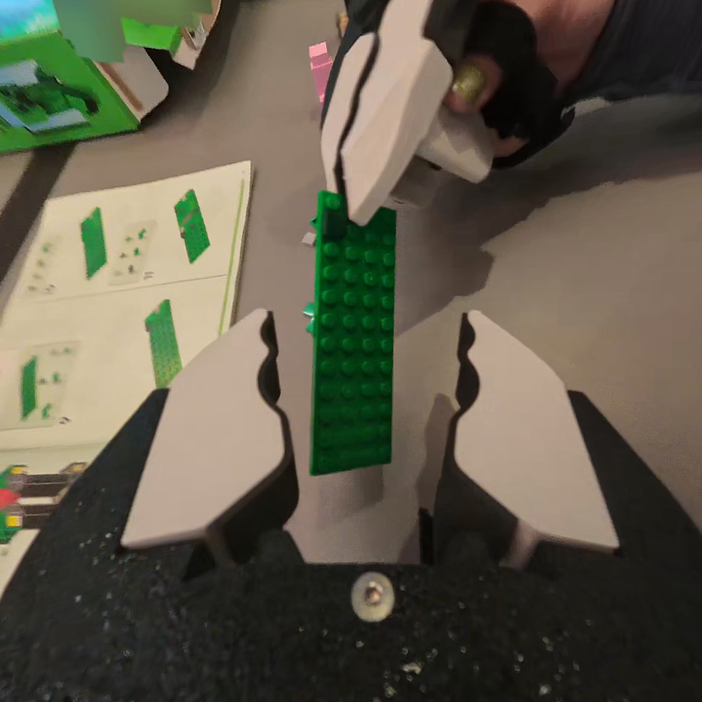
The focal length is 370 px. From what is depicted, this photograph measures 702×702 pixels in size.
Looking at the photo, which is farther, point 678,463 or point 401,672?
point 678,463

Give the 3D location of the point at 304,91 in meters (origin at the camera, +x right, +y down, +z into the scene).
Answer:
(-0.037, -0.214, 0.299)

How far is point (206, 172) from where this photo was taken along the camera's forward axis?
283 millimetres

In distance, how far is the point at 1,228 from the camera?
31.8 cm

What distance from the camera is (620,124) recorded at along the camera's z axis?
0.216m

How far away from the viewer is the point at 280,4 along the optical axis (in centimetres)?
36.2

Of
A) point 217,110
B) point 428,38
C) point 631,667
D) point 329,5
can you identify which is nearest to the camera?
point 631,667

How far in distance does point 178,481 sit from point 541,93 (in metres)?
0.184

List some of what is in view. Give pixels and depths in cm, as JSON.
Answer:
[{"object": "green box", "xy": [21, 86], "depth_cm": 29.7}, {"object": "long green studded plate", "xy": [352, 350], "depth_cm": 13.1}, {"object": "open instruction booklet", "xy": [117, 302], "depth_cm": 25.3}, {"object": "grey table", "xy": [596, 325], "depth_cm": 17.6}]

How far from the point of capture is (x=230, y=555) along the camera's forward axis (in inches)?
2.70

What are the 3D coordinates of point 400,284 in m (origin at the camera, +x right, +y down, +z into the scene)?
(0.029, -0.039, 0.211)

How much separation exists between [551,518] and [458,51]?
0.132 m

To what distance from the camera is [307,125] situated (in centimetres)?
28.2

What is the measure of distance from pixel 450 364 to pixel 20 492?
8.86 inches

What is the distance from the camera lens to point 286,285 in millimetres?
229

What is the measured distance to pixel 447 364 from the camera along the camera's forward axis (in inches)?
7.32

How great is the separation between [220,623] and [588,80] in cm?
24.9

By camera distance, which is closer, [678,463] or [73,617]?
[73,617]
